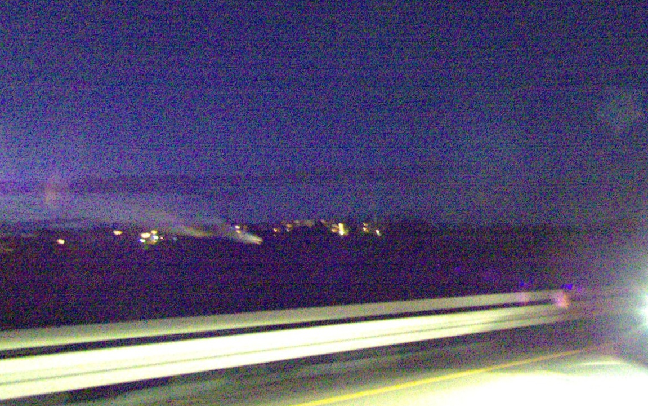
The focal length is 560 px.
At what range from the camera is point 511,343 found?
29.7 ft

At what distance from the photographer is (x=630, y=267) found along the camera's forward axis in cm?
6147

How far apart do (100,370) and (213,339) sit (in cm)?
6535

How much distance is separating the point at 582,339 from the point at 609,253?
66.5 m

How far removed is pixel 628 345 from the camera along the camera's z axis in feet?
28.1

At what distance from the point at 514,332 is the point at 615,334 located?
233cm

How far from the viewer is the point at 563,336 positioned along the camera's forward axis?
32.3ft

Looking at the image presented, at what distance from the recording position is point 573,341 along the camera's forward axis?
9007mm

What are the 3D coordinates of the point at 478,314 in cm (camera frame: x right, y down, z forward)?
(228, 157, 794)

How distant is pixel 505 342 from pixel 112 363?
6641cm

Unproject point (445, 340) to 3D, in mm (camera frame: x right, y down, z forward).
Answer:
(2058, 2230, 9166)

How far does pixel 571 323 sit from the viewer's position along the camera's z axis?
10277 mm

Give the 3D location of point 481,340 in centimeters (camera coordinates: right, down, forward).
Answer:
(257, 214, 875)

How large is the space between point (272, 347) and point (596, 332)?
40591 mm

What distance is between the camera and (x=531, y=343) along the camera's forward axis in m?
8.94

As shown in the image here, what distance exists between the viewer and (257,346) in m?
50.2

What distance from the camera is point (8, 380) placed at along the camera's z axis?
68.0 meters
